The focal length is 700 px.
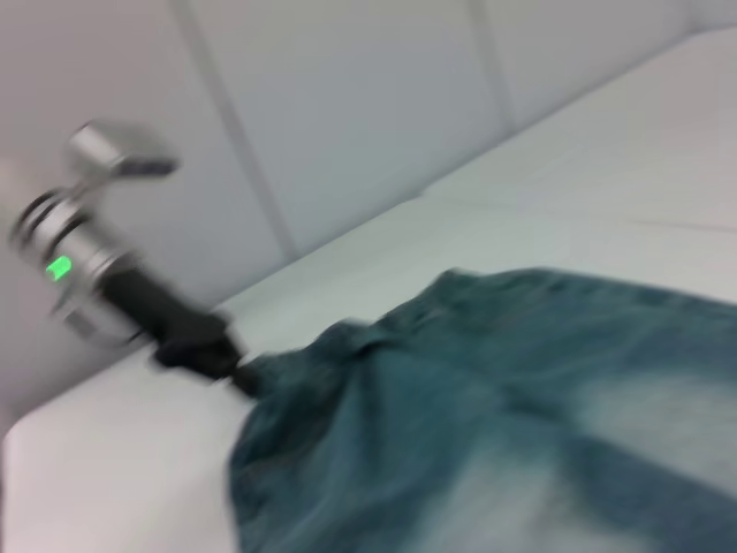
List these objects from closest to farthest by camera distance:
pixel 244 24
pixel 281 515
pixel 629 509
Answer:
pixel 629 509 → pixel 281 515 → pixel 244 24

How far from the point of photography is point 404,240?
0.838 metres

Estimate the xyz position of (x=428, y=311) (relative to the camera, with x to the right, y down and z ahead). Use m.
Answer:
(0.046, 0.029, 0.604)

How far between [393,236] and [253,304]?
0.191 metres

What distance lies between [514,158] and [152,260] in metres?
0.495

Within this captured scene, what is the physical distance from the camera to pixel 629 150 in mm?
798

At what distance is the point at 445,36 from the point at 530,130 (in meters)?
0.200

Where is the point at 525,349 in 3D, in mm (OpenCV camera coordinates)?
(107, 51, 499)

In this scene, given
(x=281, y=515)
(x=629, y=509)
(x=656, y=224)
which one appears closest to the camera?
(x=629, y=509)

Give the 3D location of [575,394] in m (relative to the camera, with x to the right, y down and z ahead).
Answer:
(0.123, 0.072, 0.432)

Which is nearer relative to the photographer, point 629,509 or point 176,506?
point 629,509

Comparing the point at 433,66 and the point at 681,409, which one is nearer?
the point at 681,409

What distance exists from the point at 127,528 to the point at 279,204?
476mm

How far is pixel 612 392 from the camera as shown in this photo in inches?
16.45

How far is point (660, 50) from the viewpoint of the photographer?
44.29 inches

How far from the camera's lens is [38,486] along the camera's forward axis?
0.642m

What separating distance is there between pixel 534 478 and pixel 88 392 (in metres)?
0.605

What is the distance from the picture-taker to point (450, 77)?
0.967m

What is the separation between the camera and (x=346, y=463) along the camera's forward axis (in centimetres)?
46.1

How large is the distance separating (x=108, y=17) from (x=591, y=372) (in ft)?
2.081

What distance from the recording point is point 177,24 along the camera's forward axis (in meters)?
0.796

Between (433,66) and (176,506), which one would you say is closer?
(176,506)

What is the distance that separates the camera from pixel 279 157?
0.882 meters
